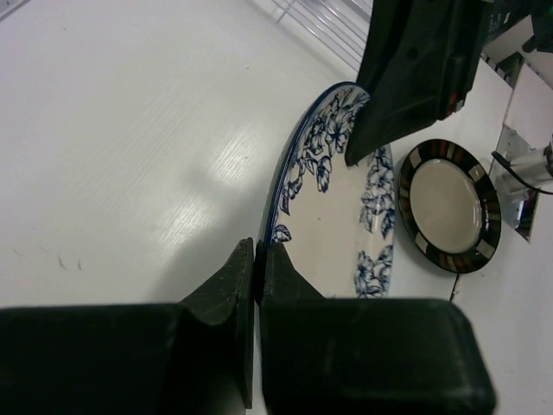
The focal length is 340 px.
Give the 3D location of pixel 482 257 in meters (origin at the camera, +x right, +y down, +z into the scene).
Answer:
(0.330, 0.080, 0.547)

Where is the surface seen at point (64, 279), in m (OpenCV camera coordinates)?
(-0.220, 0.073, 0.342)

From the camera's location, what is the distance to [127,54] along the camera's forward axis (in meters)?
0.419

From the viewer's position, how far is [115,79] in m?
0.406

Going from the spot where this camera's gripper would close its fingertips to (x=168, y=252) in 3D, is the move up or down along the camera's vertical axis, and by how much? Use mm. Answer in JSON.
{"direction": "down", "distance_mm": 33}

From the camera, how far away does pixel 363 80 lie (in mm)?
242

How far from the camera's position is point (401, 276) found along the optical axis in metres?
0.501

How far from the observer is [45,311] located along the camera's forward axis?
3.4cm

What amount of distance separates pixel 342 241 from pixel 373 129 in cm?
8.3

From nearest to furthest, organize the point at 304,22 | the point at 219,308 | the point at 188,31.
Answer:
1. the point at 219,308
2. the point at 188,31
3. the point at 304,22

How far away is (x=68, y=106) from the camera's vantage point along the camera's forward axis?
0.380 m

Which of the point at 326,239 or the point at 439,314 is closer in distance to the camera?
the point at 439,314

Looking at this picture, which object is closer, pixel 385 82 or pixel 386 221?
pixel 385 82

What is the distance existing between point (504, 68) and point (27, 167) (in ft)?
2.976

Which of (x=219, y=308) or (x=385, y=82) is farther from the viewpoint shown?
(x=385, y=82)

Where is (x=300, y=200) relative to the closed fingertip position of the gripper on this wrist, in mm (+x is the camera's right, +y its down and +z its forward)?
(18, -23, 46)

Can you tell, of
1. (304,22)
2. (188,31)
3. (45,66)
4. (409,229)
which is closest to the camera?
(45,66)

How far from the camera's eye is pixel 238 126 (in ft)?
1.493

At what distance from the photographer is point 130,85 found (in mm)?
412

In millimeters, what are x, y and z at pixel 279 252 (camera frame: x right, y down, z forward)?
(0, 17, 128)

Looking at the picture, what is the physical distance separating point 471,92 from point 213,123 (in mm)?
530

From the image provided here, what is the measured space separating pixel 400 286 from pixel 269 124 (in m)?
0.302

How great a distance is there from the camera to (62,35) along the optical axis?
0.395 meters

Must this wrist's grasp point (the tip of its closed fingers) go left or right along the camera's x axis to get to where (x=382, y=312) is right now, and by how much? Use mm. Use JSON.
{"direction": "right", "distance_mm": 17}

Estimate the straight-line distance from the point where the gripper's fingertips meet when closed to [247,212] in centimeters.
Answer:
28.6

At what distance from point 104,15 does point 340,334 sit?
51.4 cm

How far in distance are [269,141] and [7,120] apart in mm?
295
